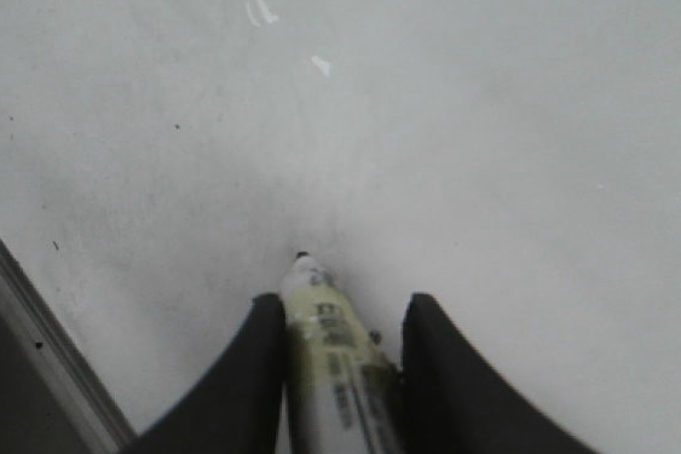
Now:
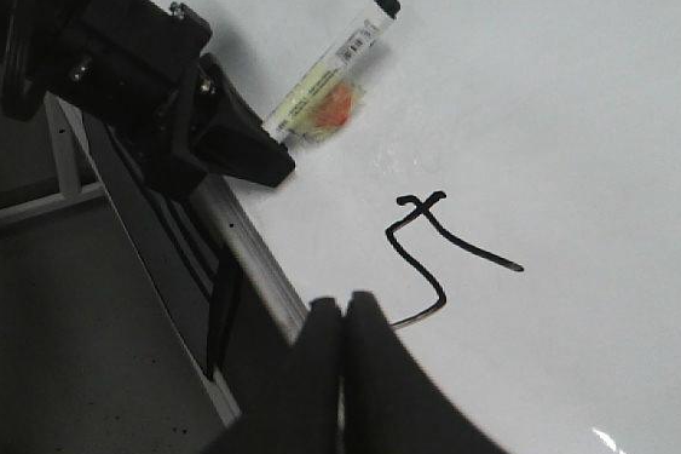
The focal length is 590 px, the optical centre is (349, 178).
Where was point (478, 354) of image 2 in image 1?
out of view
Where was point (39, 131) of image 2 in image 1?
out of view
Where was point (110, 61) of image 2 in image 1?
moved
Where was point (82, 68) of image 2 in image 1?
moved
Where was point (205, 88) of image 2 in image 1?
moved
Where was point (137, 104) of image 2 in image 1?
moved
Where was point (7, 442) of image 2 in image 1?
out of view
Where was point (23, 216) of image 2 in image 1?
out of view
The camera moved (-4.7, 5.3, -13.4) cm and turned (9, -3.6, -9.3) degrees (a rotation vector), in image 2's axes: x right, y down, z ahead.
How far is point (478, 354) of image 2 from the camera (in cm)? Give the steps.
Same point in image 1: out of view, so can't triangulate
Depth by eye ≈ 29.1 cm
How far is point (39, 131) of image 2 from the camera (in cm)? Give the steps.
Same point in image 1: out of view, so can't triangulate
Depth by eye ≈ 112.2 cm
